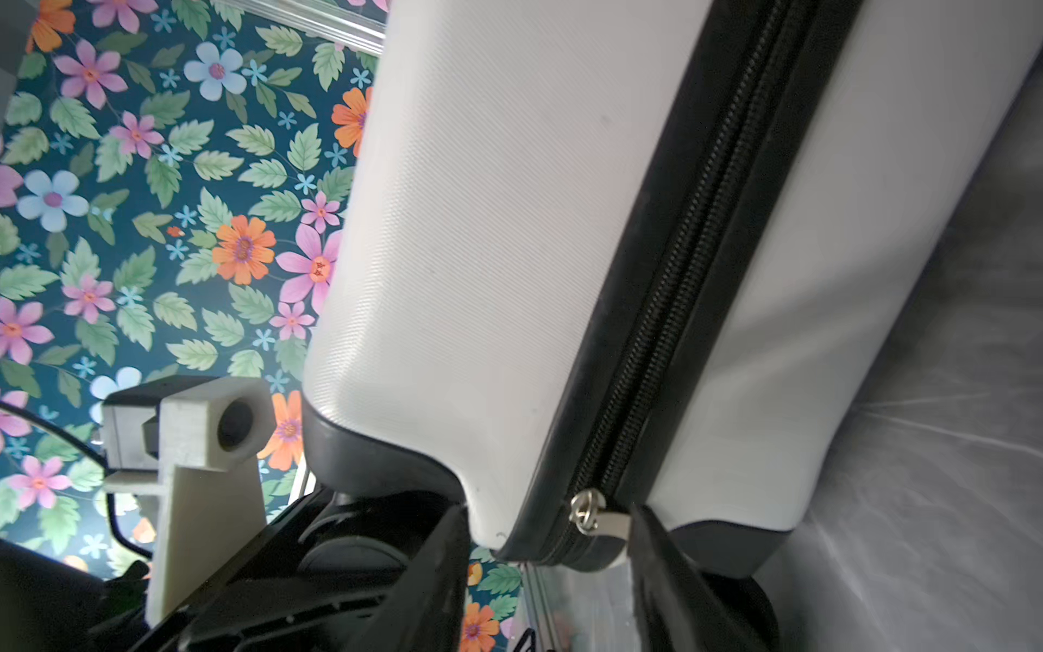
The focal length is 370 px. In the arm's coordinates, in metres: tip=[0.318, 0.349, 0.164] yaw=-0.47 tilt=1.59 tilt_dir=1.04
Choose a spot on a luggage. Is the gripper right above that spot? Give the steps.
Luggage: at (657, 191)
Going straight down, the gripper lands at: (1003, 628)
Gap right in the picture ≈ 0.080 m, after correcting for the viewing angle (in raw pixels, the point is left of the landing spot)
Gap up in the picture ≈ 0.035 m
Picture right, in the arm's axes = (cos(yaw), sin(yaw)) = (cos(-0.47), sin(-0.47)) = (0.892, -0.453)
Picture up, in the arm's axes = (-sin(yaw), cos(yaw)) = (0.453, 0.892)
Move = gap right × picture right + gap up × picture up = 0.080 × (0.892, -0.453) + 0.035 × (0.453, 0.892) = (0.087, -0.005) m
New position = tip + move = (0.318, 0.349) + (0.087, -0.005) = (0.405, 0.344) m
Distance to move = √(0.087² + (-0.005)²) = 0.087 m
Lined up (within 0.02 m)? 0.087 ≥ 0.02, so no
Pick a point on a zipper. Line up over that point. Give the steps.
Zipper: at (701, 227)
Going straight down, the gripper lands at: (1003, 628)
Gap right in the picture ≈ 0.075 m, after correcting for the viewing angle (in raw pixels, the point is left of the landing spot)
Gap up in the picture ≈ 0.036 m
Picture right, in the arm's axes = (cos(yaw), sin(yaw)) = (cos(-0.47), sin(-0.47)) = (0.892, -0.453)
Picture up, in the arm's axes = (-sin(yaw), cos(yaw)) = (0.453, 0.892)
Move = gap right × picture right + gap up × picture up = 0.075 × (0.892, -0.453) + 0.036 × (0.453, 0.892) = (0.083, -0.002) m
New position = tip + move = (0.318, 0.349) + (0.083, -0.002) = (0.401, 0.347) m
Distance to move = √(0.083² + (-0.002)²) = 0.083 m
Lined up before the move (within 0.02 m)? 0.083 ≥ 0.02, so no
